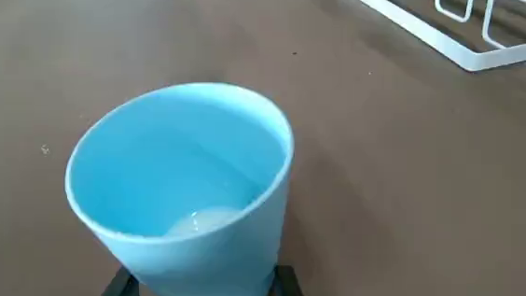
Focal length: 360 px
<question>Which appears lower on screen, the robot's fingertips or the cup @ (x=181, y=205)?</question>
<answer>the robot's fingertips</answer>
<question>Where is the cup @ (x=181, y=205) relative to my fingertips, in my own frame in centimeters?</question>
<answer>1.4 cm left / 2.7 cm up / 1.9 cm forward</answer>
